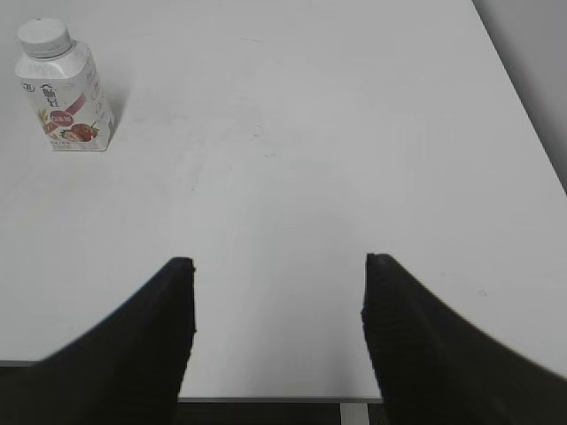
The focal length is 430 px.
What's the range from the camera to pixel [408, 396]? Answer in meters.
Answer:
Looks like 0.088 meters.
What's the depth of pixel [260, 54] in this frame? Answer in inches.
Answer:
I'd say 22.2 inches.
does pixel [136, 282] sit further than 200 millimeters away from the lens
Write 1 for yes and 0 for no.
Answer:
1
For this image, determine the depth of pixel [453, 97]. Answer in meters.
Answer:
Depth: 0.531 meters.
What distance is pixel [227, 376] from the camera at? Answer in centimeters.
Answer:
32.8 centimeters from the camera.
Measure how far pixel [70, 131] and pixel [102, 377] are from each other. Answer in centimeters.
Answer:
About 40.6 centimeters.
